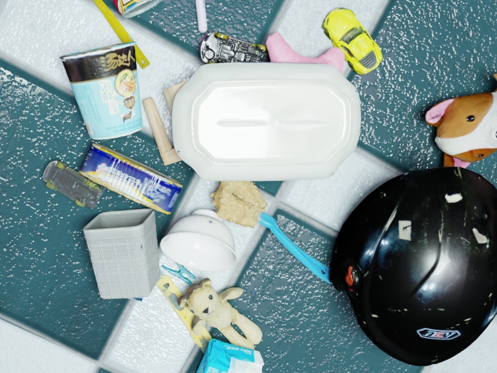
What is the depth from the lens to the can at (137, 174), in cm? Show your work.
Edges: (85, 157), (176, 201)
Physical span parallel to the image plane ≈ 14.8 cm
Span in the image = √((176 − 85)² + (201 − 157)²) = 101 px
Focal length ≈ 590 px
Distance from the camera = focal length × physical span / span in the image = 590 × 14.8 / 101 = 86.5 cm
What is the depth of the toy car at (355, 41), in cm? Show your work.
Edges: (330, 11), (374, 69)
Physical span parallel to the image plane ≈ 10.6 cm
Span in the image = √((374 − 330)² + (69 − 11)²) = 73 px
Distance from the camera = focal length × physical span / span in the image = 590 × 10.6 / 73 = 85.7 cm
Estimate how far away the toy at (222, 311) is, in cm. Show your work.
Edges: (180, 305), (258, 326)
Physical span parallel to the image plane ≈ 12.7 cm
Span in the image = √((258 − 180)² + (326 − 305)²) = 81 px
Distance from the camera = focal length × physical span / span in the image = 590 × 12.7 / 81 = 92.5 cm
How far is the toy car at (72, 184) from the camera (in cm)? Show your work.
Edges: (45, 168), (98, 200)
Physical span parallel to the image plane ≈ 9.4 cm
Span in the image = √((98 − 45)² + (200 − 168)²) = 62 px
Distance from the camera = focal length × physical span / span in the image = 590 × 9.4 / 62 = 89.5 cm
